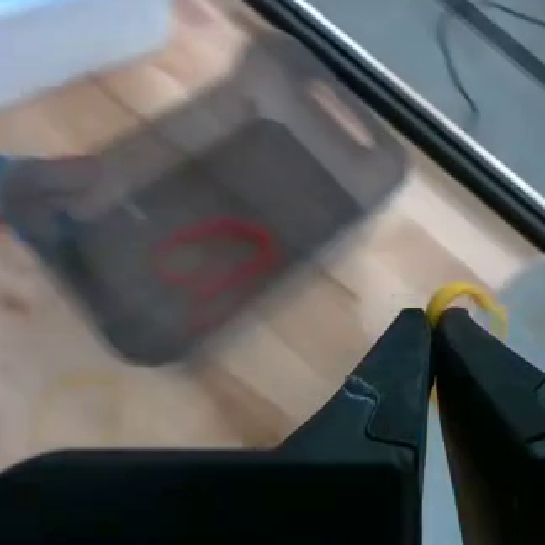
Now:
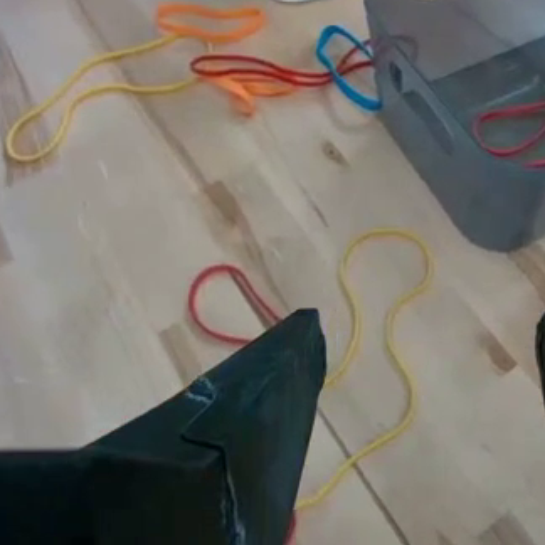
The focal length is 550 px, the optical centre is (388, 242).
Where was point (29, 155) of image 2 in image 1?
out of view
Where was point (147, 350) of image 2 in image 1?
out of view
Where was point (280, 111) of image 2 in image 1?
out of view
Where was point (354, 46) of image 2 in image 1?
hidden
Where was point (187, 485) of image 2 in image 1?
on the gripper
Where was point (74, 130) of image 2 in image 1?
out of view
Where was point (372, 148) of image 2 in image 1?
[54, 292]
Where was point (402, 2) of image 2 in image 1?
[47, 173]
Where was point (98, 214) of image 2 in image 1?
out of view
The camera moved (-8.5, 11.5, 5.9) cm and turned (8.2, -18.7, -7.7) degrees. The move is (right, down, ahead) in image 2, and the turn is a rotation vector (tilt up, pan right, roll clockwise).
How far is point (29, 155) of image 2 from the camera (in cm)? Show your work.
Same point in image 1: out of view, so can't triangulate
Depth ≈ 31.4 cm
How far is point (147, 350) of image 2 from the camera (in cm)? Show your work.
Same point in image 1: out of view, so can't triangulate
Depth ≈ 25.7 cm
